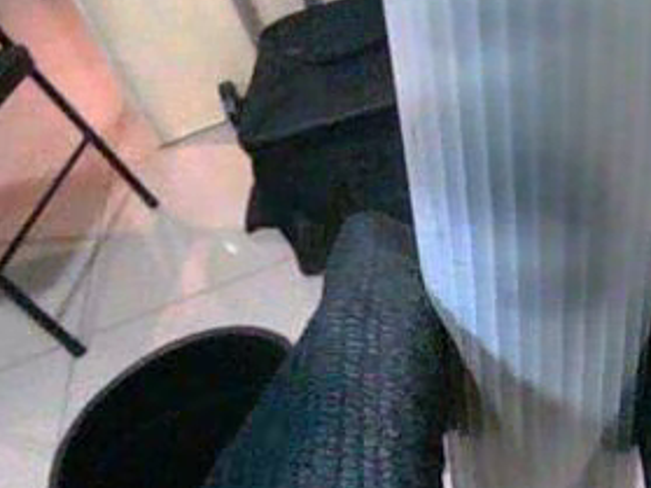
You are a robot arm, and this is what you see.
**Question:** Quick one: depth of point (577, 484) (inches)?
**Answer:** Roughly 3.5 inches.

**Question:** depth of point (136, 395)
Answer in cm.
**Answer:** Roughly 99.7 centimeters.

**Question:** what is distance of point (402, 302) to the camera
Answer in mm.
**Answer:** Roughly 78 millimeters.

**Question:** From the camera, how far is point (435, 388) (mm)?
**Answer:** Roughly 72 millimeters.

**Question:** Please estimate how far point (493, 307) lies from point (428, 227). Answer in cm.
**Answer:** Roughly 0.8 centimeters.

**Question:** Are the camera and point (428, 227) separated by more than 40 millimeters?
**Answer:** Yes.

